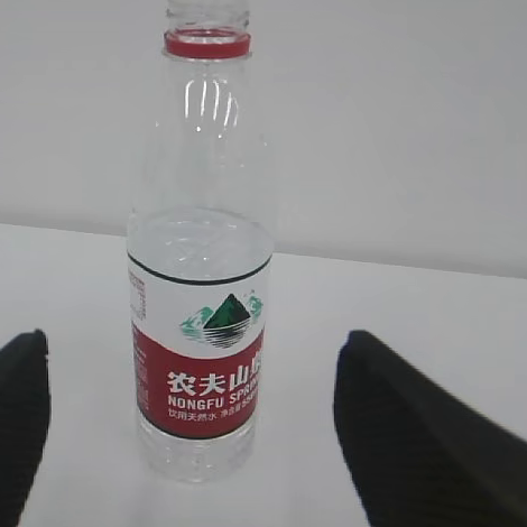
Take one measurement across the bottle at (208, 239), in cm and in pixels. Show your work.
Physical span ≈ 6.0 cm
Edges: (128, 239), (271, 239)
Apparent span = 271 - 128 = 143 px
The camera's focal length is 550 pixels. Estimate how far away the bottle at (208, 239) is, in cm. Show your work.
Distance = focal length * physical span / apparent span = 550 * 6.0 / 143 = 23.1 cm
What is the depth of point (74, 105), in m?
0.471
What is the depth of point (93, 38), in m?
0.438
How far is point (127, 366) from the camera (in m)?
0.359
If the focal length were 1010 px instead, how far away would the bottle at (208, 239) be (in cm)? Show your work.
Distance = focal length * physical span / apparent span = 1010 * 6.0 / 143 = 42.4 cm
